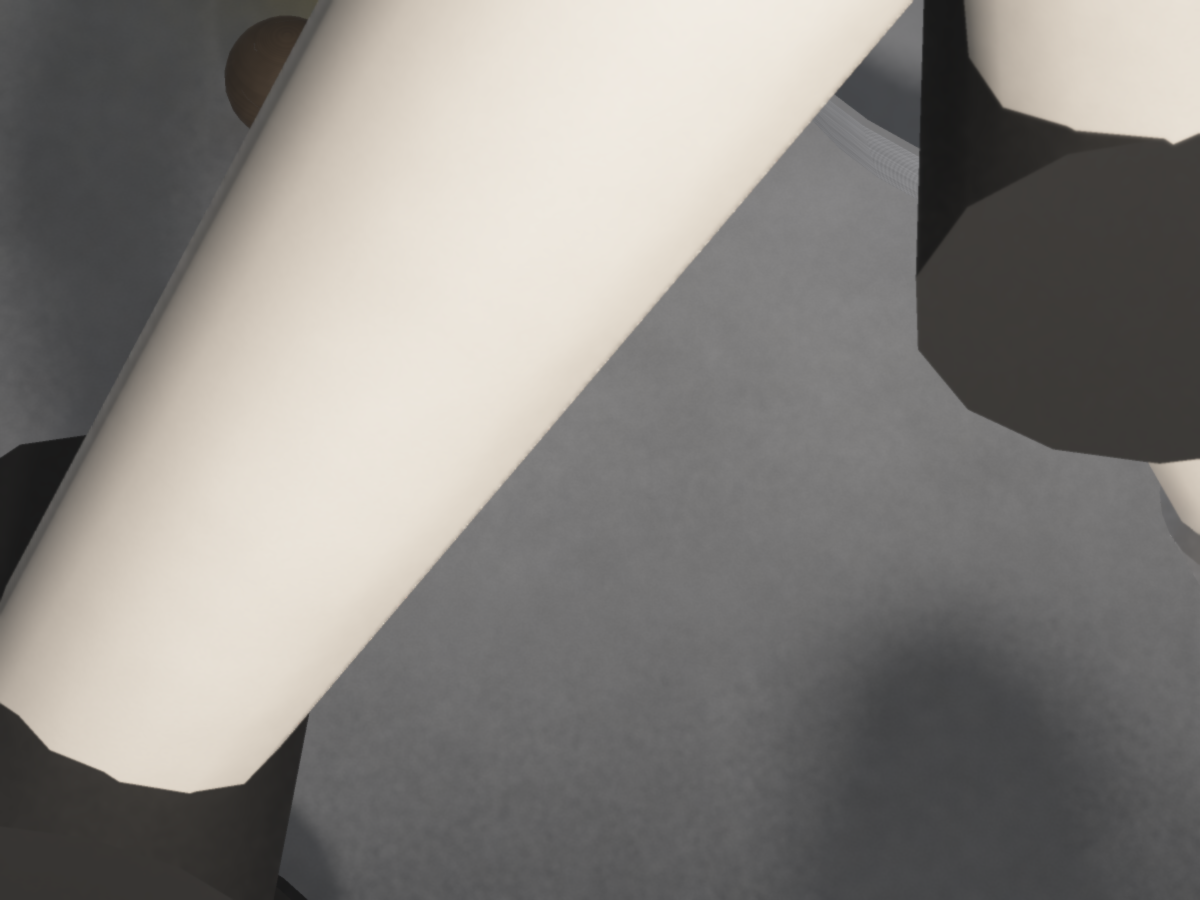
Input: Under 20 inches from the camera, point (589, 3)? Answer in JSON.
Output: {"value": true}
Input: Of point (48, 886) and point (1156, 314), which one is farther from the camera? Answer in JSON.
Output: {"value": "point (48, 886)"}
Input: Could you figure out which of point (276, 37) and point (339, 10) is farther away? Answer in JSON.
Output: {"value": "point (276, 37)"}
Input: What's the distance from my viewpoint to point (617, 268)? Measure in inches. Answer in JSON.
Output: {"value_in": 10.2}
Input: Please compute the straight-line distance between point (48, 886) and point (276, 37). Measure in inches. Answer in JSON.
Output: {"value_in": 15.2}
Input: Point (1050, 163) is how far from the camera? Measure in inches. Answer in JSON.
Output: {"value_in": 11.4}
